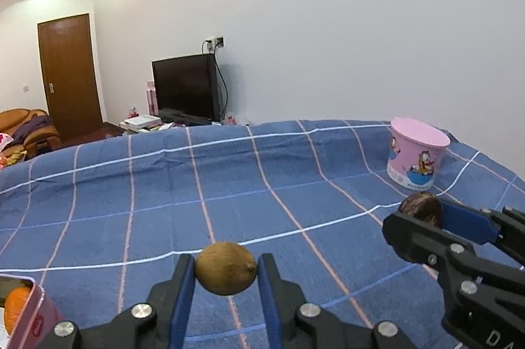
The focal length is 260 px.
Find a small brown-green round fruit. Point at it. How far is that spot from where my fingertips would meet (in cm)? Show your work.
Where the fingertips would meet: at (225, 263), depth ~ 13.1 cm
Small brown-green round fruit: at (224, 266), depth ~ 11.1 cm
Ahead = object depth - fingertip depth = 11.1 - 13.1 = -2.0 cm
Right of the fingertips ~ 0.0 cm
Down from the fingertips ~ -0.4 cm
Straight-line distance = sqrt(ahead**2 + right**2 + down**2) = sqrt((-2.0)**2 + 0.0**2 + (-0.4)**2) = 2.0 cm
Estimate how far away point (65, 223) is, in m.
0.29
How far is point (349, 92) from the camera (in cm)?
99.6
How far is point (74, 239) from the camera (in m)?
0.26
